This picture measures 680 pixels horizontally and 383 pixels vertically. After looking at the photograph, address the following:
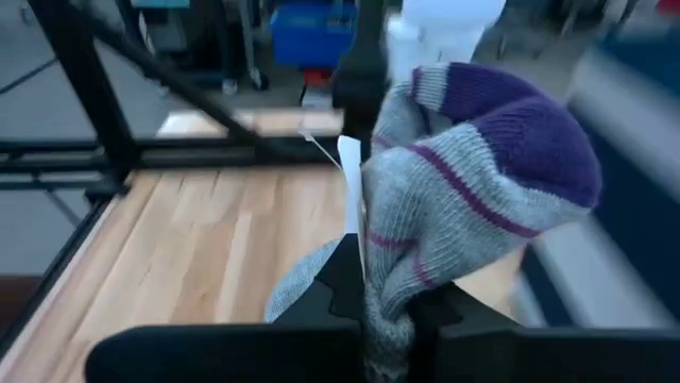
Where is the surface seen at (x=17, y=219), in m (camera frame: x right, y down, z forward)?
(-1.392, 0.110, 1.466)

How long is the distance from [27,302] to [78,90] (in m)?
0.26

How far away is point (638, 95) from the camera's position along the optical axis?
0.19 m

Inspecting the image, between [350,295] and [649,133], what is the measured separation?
0.20 meters

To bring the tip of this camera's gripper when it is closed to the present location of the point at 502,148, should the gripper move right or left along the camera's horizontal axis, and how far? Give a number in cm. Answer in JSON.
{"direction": "right", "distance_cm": 2.3}

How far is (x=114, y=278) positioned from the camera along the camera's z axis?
1.271 feet

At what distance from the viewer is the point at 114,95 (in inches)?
18.49

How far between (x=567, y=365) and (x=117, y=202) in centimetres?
56.1

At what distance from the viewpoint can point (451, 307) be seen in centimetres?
6.4

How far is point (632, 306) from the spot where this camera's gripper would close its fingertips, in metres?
0.19

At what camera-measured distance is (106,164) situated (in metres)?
0.52

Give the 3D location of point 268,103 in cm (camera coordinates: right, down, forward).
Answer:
(-47.3, -58.1, 221.9)

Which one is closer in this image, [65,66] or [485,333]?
[485,333]

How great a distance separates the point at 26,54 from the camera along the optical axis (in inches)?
111.29

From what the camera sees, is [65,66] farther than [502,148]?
Yes

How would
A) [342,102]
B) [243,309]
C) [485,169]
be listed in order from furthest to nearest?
[342,102] > [243,309] > [485,169]

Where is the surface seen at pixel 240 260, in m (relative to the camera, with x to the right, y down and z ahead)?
(-0.121, 0.079, 0.411)

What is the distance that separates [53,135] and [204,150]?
2.03 m

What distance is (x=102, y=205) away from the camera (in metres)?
0.48

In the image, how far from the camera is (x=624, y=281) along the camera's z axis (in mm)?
207

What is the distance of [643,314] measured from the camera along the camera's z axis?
0.20m

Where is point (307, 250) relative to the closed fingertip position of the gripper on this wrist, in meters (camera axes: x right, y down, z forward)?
(-0.052, 0.051, 0.312)

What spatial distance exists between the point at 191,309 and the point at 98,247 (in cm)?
16.5

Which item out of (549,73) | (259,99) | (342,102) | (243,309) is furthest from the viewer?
(549,73)

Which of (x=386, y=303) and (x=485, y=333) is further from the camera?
(x=386, y=303)

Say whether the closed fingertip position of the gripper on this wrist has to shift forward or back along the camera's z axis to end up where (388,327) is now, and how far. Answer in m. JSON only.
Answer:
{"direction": "back", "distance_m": 0.037}

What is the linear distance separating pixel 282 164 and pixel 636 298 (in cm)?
44.9
